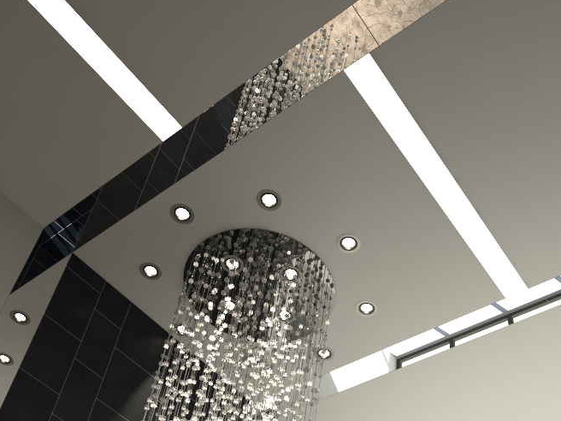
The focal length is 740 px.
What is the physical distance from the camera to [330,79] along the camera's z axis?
5171mm

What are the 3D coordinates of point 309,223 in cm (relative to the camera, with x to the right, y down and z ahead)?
(22, 11, 589)

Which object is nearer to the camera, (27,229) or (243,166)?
(243,166)

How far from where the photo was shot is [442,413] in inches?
278

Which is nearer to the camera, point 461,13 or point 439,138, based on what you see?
point 461,13

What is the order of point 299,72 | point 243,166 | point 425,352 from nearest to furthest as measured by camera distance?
point 299,72 < point 243,166 < point 425,352

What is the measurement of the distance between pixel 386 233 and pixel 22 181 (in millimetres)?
2826

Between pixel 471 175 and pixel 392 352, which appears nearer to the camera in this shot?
pixel 471 175

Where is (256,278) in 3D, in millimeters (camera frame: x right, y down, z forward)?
(-182, 514, 5747)

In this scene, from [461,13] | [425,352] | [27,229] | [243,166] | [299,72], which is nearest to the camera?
[461,13]

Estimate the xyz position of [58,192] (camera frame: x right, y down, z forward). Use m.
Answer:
(-1.72, -0.11, 6.05)

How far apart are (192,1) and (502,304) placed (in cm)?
328

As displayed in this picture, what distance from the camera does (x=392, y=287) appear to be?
243 inches

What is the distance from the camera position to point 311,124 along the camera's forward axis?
5384mm

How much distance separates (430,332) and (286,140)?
7.14 ft

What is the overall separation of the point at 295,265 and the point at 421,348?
1.44 m

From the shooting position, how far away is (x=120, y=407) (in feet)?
19.5

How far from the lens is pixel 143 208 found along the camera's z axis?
19.8ft

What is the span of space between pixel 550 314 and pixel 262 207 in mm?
2565

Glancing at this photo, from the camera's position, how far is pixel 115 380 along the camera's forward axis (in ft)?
19.8

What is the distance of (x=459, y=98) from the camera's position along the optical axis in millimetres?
5117

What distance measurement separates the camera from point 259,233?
6.00 meters

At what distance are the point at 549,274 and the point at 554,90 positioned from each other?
61.1 inches
